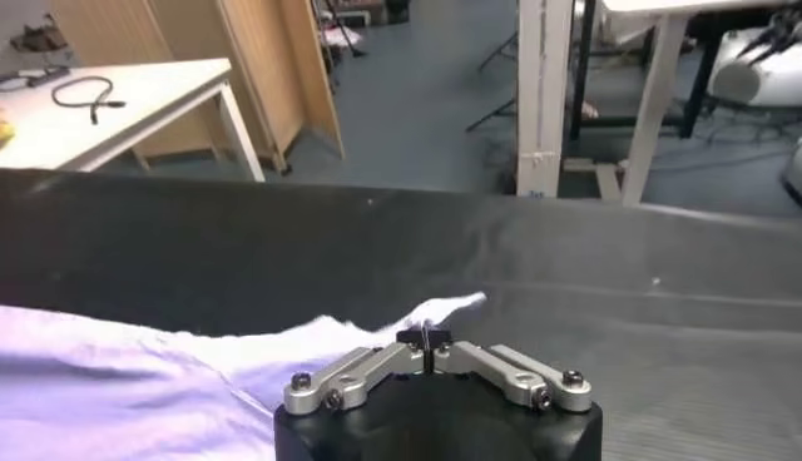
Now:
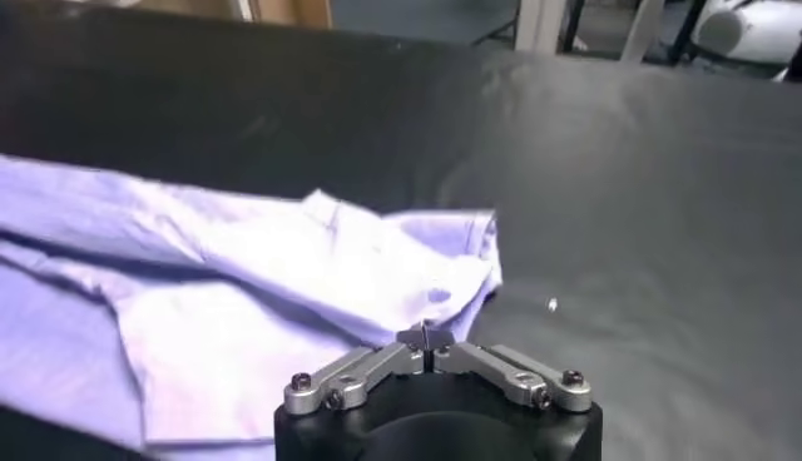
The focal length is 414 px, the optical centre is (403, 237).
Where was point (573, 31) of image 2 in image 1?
[581, 100]
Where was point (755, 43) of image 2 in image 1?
[778, 89]
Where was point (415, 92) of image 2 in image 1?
[389, 272]
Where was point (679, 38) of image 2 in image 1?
[695, 95]
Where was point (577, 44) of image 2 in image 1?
[587, 110]
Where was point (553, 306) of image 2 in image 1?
out of view
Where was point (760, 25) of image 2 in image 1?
[779, 71]
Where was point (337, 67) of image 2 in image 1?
[302, 238]
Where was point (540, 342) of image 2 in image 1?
out of view
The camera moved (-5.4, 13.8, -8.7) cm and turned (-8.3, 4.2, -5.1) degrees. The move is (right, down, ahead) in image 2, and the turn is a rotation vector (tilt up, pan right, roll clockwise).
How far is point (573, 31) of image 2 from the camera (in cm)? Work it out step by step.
Match in image 1: (581, 100)
Lens distortion: small
Without the rotation = (581, 100) rotated by (8.3, -4.2, 5.1) degrees = (569, 51)
Parallax in y = 51 - 31 = 20 px
Pixels from centre = 51 - 237 = -186 px
Depth = (focal length × move down - pixels from centre × move ahead) / parallax = (414 × 13.8 - (-186) × (-8.7)) / 20 = (5713.2 - 1618.2) / 20 = 4095 / 20 = 204.8 cm
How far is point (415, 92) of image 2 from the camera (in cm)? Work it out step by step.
Match in image 1: (389, 272)
Lens distortion: small
Without the rotation = (389, 272) rotated by (8.3, -4.2, 5.1) degrees = (358, 209)
Parallax in y = 209 - 92 = 117 px
Pixels from centre = 209 - 237 = -28 px
Depth = (focal length × move down - pixels from centre × move ahead) / parallax = (414 × 13.8 - (-28) × (-8.7)) / 117 = (5713.2 - 243.6) / 117 = 5469.6 / 117 = 46.7 cm
